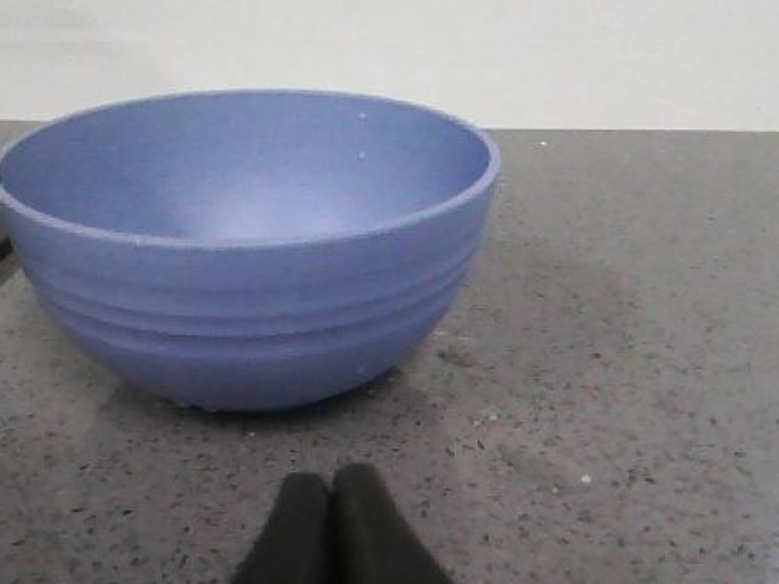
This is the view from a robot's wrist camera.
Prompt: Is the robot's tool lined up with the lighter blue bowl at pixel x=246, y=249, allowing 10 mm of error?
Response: No

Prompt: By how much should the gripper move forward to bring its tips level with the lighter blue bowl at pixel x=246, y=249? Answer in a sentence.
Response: The lighter blue bowl at pixel x=246, y=249 lies ahead of the gripper tips, along the gripper axis, by 9 cm.

